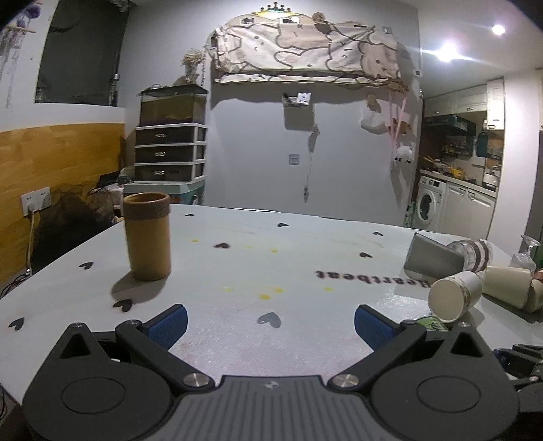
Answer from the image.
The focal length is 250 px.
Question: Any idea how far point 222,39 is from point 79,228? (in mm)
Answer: 1124 millimeters.

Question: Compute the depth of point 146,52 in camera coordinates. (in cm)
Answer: 102 centimeters.

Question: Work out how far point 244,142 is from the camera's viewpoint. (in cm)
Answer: 121 centimeters.

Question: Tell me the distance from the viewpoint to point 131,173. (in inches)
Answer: 45 inches.

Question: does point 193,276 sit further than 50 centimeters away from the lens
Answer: Nope.

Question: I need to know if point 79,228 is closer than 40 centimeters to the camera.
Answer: Nope.

